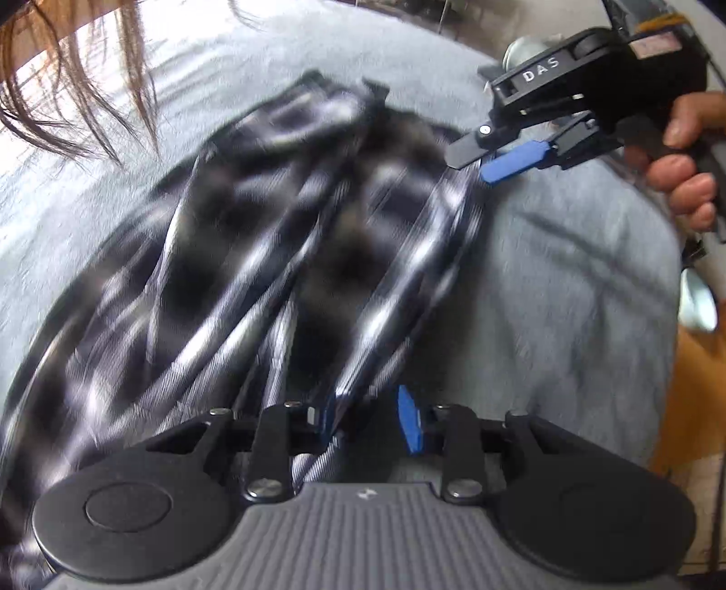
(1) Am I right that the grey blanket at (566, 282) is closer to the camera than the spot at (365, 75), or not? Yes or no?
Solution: yes
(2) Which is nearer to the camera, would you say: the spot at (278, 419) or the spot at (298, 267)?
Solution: spot at (278, 419)
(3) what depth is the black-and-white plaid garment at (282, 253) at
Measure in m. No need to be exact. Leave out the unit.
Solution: 0.18
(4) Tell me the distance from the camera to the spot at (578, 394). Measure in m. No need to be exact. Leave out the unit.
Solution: 0.21
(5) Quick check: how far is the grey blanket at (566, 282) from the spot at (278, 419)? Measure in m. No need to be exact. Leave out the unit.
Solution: 0.25
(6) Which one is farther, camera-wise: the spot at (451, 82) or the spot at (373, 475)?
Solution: spot at (451, 82)
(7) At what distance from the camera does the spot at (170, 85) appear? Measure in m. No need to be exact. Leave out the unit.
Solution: 0.26
